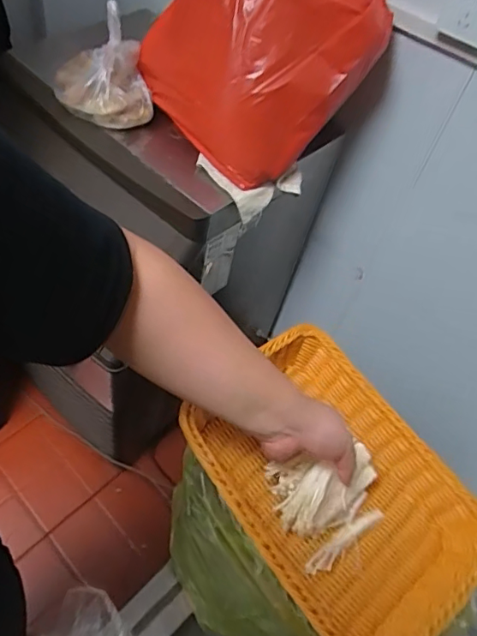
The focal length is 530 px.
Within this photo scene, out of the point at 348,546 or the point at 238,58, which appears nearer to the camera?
the point at 348,546

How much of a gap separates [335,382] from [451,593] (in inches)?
10.43

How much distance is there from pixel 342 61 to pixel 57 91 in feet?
1.88

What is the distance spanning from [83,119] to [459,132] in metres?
0.78

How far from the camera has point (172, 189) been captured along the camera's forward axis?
951mm

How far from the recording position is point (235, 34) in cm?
88.9

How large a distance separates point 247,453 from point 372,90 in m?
0.86

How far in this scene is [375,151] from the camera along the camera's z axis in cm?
125.5

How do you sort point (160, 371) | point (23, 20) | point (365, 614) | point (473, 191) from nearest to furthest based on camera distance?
1. point (160, 371)
2. point (365, 614)
3. point (473, 191)
4. point (23, 20)

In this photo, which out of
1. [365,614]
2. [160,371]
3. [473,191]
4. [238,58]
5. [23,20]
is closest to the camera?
[160,371]

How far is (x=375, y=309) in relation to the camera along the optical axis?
1.48m

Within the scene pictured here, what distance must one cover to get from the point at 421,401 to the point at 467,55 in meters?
0.89

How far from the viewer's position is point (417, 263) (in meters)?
1.38

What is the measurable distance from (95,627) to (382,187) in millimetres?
1114

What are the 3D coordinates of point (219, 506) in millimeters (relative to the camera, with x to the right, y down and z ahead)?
(-25, 225, 641)

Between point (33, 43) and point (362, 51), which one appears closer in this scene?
point (362, 51)

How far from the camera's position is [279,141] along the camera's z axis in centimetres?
96.5

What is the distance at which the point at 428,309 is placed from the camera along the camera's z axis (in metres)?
1.43

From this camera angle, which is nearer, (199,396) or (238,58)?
(199,396)

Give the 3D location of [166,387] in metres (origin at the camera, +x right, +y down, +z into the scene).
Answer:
(-0.071, 0.066, 0.510)

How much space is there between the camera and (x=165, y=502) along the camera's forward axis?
4.908 ft

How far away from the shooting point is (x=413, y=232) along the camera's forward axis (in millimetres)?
1340

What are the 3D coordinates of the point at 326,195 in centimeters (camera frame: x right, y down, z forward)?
(22.2, -31.7, 136.1)
